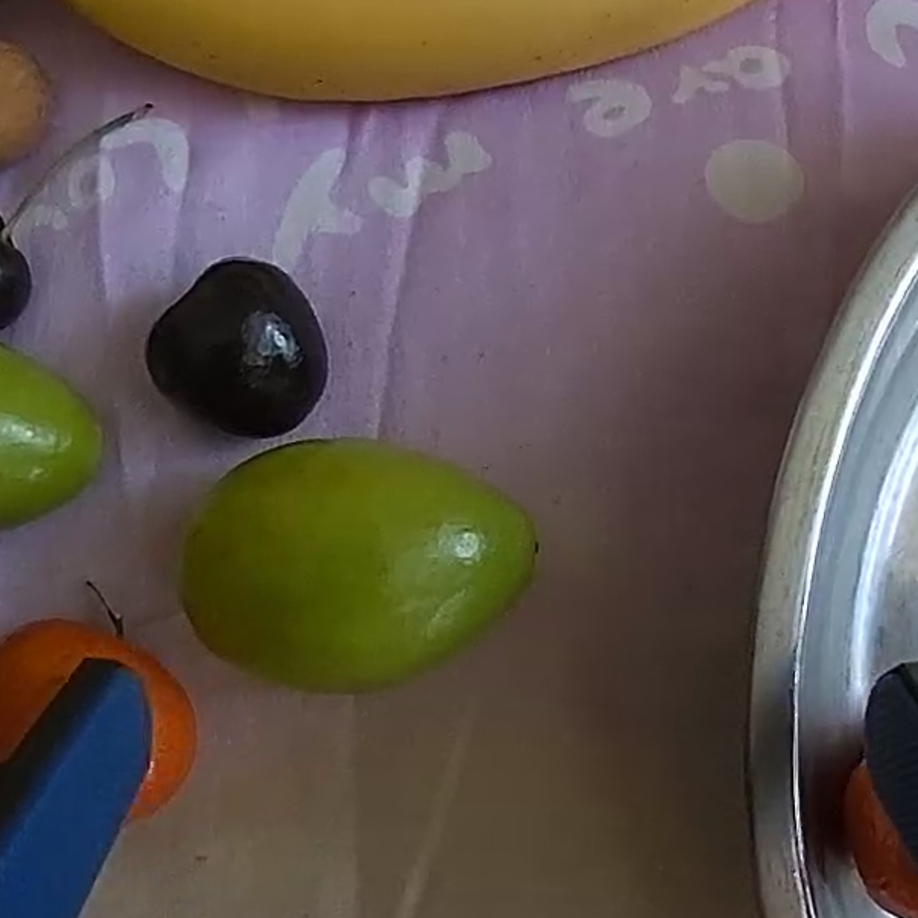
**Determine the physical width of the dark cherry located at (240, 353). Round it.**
Roughly 3 centimeters

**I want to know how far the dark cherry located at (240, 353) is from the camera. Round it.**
Roughly 14 centimeters

